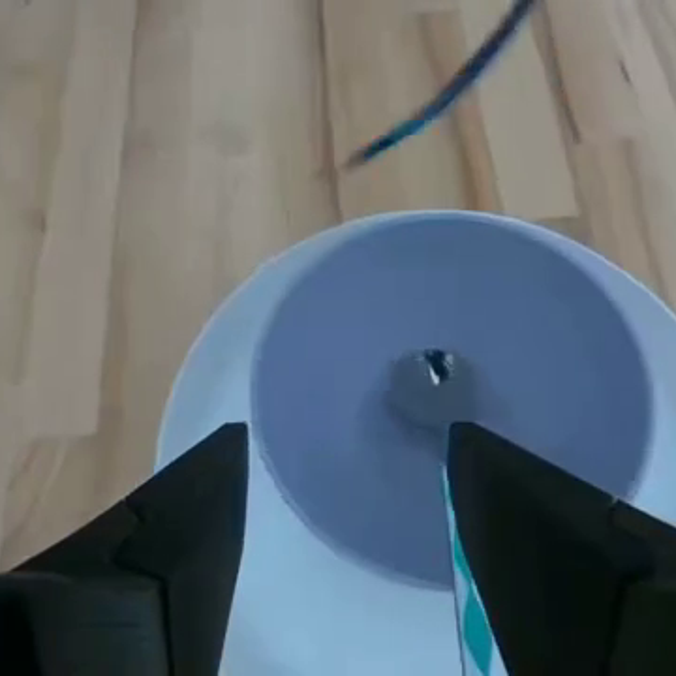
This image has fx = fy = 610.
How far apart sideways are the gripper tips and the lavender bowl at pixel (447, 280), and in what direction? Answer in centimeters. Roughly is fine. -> right 6
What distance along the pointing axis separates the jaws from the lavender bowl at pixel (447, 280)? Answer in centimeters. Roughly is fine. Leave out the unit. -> 17
